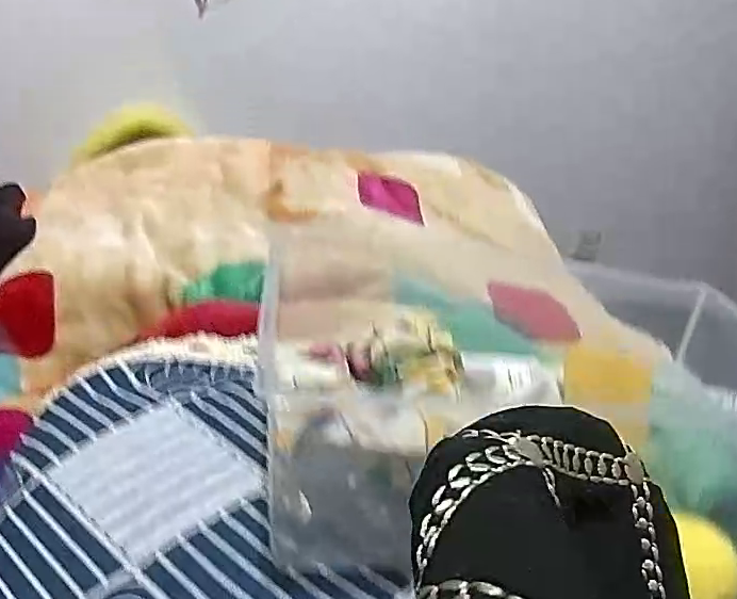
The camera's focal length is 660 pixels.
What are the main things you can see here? Cream fabric with colored patches, striped cloth, clear bin, black item with chain design, something round and yellow
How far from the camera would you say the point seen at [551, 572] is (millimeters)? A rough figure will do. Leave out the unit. 83
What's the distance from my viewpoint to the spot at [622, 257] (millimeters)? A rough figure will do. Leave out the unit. 1974
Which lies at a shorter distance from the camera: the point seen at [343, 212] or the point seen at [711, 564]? point seen at [711, 564]
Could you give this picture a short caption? Colorful fabrics around a clear plastic bin
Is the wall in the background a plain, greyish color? Yes, it's plain grey.
